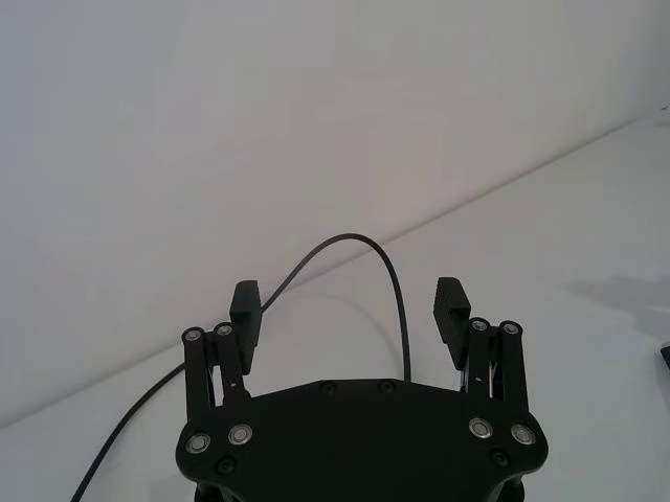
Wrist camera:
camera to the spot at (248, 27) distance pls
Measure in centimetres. The camera sees the spot at (248, 27) at a depth of 36 centimetres.
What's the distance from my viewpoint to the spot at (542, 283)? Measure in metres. The spot at (542, 283) is at a depth of 0.42 metres.
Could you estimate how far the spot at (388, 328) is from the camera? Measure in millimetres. The z-distance from the camera to the spot at (388, 328) is 404 millimetres.
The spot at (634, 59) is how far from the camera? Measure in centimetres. From the lens, the spot at (634, 59) is about 68 centimetres away.
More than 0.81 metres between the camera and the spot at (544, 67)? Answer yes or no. no
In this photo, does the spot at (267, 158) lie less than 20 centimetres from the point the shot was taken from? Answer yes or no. no
